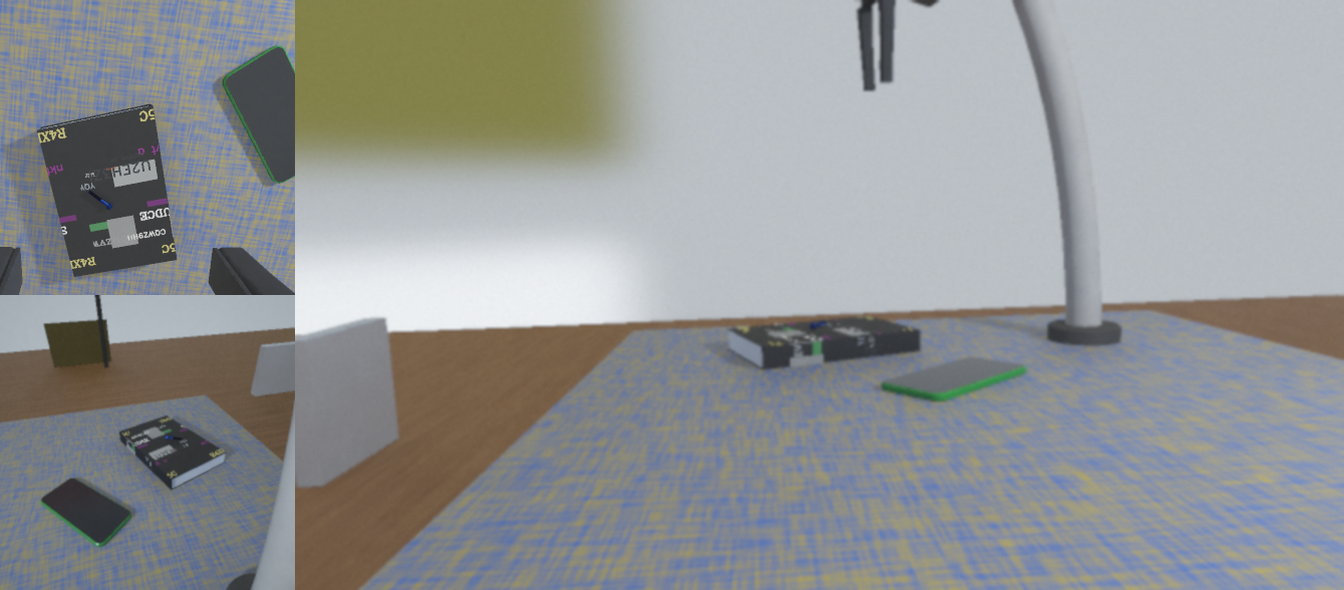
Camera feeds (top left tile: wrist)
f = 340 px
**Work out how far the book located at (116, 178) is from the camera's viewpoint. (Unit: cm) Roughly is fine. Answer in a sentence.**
The book located at (116, 178) sits about 41 centimetres away.

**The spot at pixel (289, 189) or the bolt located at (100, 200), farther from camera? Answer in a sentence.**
I'd go with the spot at pixel (289, 189).

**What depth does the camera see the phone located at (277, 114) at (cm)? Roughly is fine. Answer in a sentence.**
That's 44 centimetres.

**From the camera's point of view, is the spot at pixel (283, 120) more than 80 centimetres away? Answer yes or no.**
no

